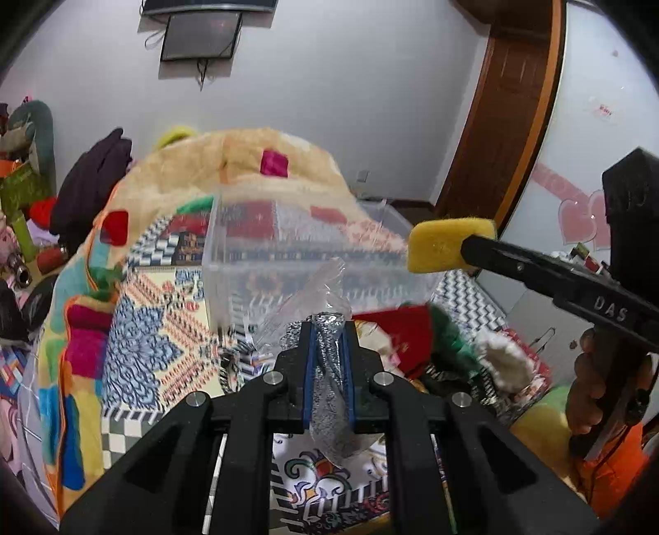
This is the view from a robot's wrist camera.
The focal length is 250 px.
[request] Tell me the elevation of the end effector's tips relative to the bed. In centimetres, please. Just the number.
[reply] 9
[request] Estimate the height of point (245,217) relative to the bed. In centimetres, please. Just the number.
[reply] 3
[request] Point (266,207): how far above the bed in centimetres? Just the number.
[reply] 5
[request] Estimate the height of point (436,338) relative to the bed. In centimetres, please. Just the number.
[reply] 7
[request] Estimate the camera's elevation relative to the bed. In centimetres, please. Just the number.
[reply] 19
